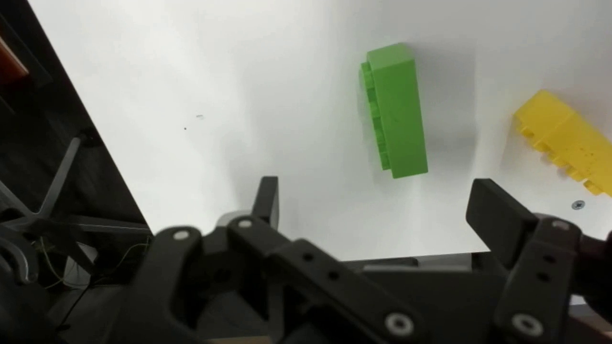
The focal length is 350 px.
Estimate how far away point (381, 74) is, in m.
0.161
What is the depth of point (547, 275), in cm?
8.5
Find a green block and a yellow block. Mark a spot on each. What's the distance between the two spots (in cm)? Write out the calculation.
Green block: pixel (387, 73), depth ≈ 16.0 cm
Yellow block: pixel (560, 133), depth ≈ 17.4 cm
Offset in the image plane ≈ 9.2 cm
Depth offset = 17.4 - 16.0 = 1.4 cm
Distance = sqrt(offset in the image plane^2 + depth offset^2) = sqrt(9.2^2 + 1.4^2) = 9.3 cm
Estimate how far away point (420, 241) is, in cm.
26.3
